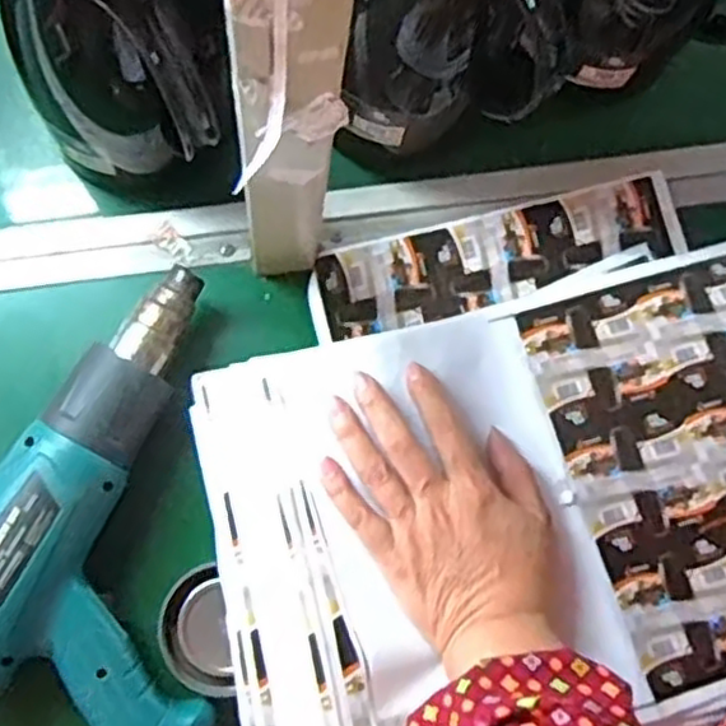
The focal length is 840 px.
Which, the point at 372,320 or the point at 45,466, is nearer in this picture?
the point at 45,466

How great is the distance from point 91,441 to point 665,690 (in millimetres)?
363

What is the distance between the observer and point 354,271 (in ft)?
1.84

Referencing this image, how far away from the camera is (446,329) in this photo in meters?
0.54

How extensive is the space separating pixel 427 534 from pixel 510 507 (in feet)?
0.16

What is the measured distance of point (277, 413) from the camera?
1.631 feet

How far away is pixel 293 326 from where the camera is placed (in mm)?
566

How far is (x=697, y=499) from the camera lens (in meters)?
0.54

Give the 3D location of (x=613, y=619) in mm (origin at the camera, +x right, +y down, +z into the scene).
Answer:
(147, 152, 518)

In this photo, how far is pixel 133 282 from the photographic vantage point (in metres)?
0.55

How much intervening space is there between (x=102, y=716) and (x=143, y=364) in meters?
0.20

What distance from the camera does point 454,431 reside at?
0.49 metres

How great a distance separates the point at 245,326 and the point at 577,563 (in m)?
0.26

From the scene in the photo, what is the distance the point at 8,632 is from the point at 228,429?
16.3cm

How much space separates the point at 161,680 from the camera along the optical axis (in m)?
0.49

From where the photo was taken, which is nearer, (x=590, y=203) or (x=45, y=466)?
(x=45, y=466)

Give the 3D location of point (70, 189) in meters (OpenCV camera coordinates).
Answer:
(-0.199, -0.118, 0.555)

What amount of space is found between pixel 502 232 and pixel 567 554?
21.4cm

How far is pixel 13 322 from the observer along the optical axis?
53.7cm

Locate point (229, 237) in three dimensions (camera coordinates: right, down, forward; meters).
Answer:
(-0.090, -0.085, 0.560)

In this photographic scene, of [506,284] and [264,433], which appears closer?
[264,433]
